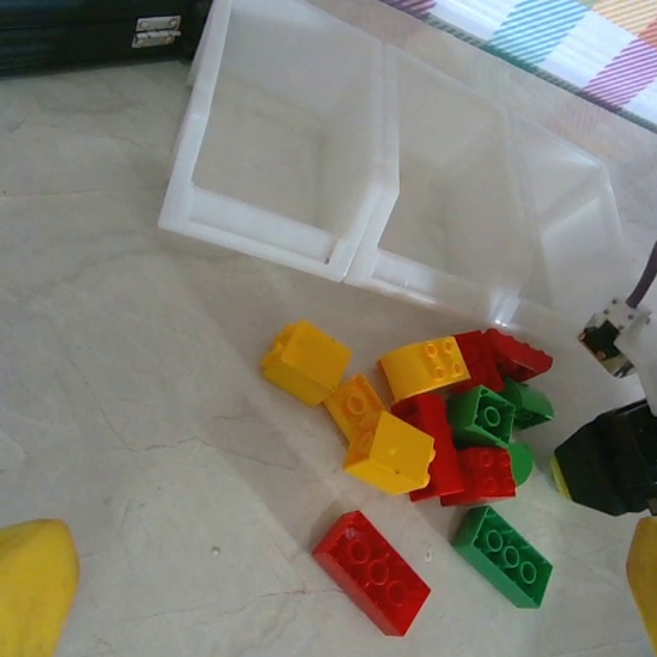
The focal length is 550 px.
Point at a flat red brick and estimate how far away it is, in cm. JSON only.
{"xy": [372, 570], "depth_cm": 30.5}
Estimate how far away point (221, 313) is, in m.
0.342
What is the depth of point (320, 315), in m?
0.378
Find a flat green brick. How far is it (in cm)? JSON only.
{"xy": [502, 556], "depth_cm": 34.9}
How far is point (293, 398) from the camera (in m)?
0.344
